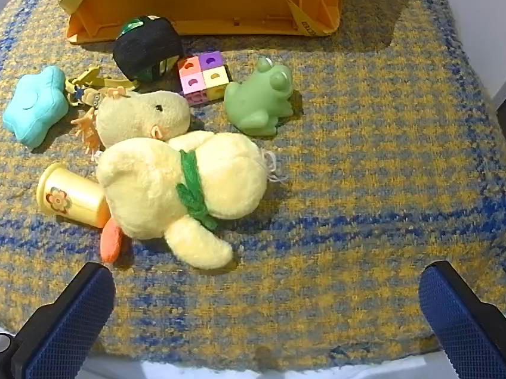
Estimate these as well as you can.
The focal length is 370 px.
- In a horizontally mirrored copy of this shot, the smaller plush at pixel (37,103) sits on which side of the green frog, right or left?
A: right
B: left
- A
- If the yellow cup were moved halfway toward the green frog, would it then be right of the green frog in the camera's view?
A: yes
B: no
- B
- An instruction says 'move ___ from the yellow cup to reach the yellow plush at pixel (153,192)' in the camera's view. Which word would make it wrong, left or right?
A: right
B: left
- B
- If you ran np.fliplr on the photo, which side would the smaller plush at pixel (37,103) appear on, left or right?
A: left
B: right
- B
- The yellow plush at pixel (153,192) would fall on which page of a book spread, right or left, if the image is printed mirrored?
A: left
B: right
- B
